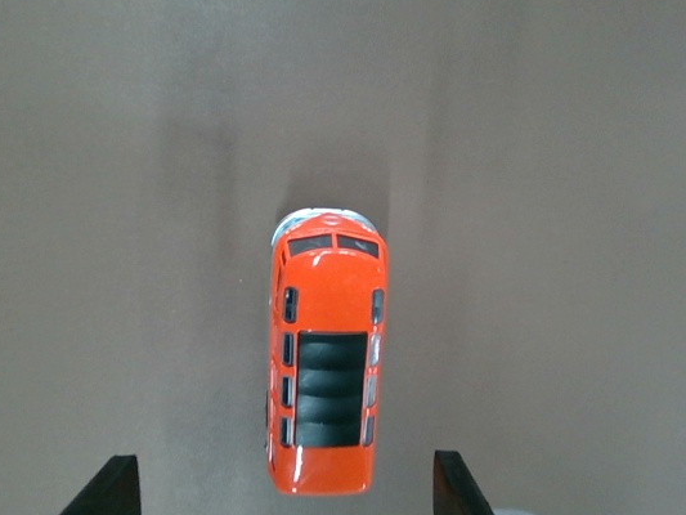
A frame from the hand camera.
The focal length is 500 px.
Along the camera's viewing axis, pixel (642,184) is 25.8 cm out.
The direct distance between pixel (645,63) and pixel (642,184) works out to 5.8 cm.
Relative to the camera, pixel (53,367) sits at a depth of 23.4 cm.
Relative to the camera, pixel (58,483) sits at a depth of 24.5 cm.
